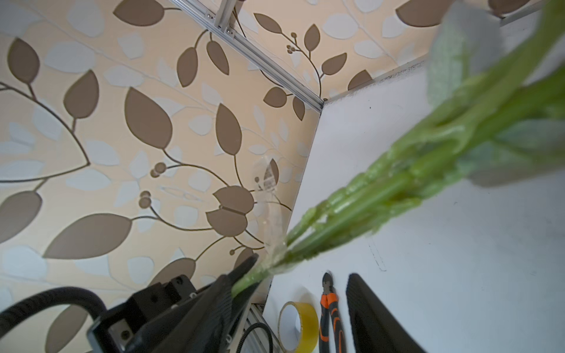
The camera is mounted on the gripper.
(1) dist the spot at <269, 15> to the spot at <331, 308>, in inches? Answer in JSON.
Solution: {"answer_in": 27.2}
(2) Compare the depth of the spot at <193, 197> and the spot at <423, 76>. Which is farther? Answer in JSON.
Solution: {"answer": "spot at <193, 197>"}
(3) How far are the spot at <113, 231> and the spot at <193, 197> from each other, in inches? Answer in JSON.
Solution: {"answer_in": 7.8}
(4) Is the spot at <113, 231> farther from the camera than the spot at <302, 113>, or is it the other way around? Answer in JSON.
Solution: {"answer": "spot at <302, 113>"}
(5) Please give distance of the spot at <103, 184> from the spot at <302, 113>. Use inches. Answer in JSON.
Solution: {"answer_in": 26.4}
